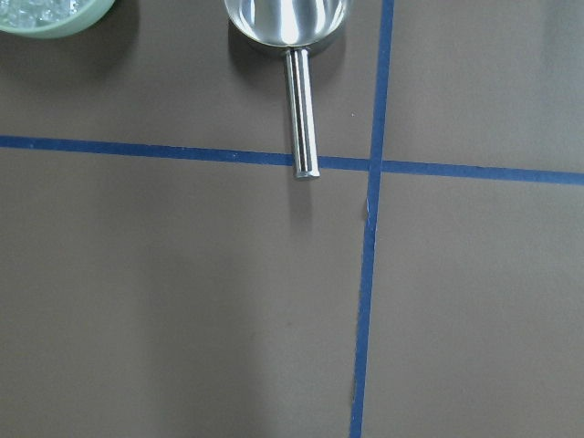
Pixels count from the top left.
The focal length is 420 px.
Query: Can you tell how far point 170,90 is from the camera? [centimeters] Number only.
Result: 34.9
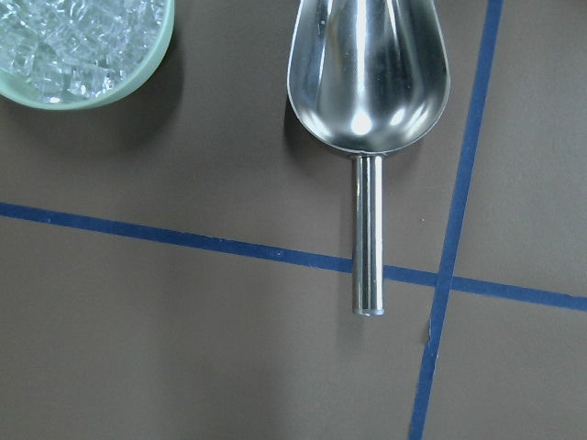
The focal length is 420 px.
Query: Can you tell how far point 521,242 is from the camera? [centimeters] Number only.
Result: 29.5
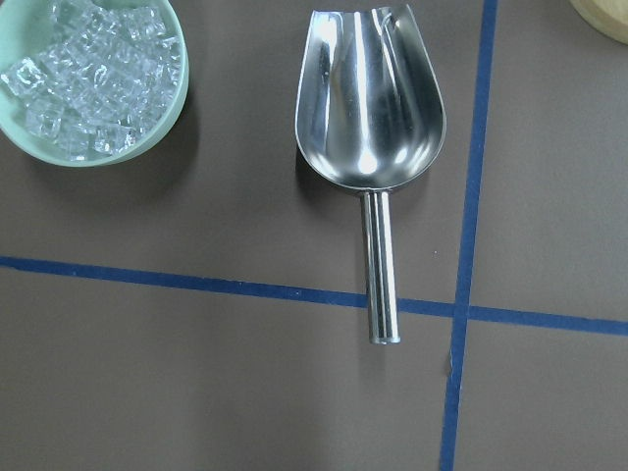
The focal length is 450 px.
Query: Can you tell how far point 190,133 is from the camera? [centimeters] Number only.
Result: 34.1
